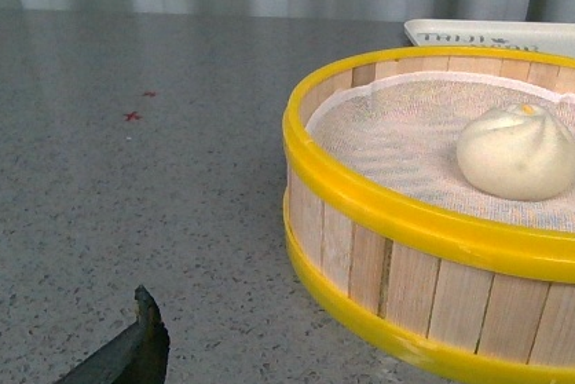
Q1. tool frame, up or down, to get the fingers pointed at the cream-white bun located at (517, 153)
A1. down

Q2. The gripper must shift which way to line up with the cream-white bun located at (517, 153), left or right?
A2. right

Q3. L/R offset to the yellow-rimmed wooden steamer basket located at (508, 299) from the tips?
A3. 4.5 cm right

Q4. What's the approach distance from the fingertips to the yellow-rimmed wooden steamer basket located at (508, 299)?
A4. approx. 6.3 cm

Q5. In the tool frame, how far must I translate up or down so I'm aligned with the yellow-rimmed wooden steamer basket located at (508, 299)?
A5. 4.2 cm down

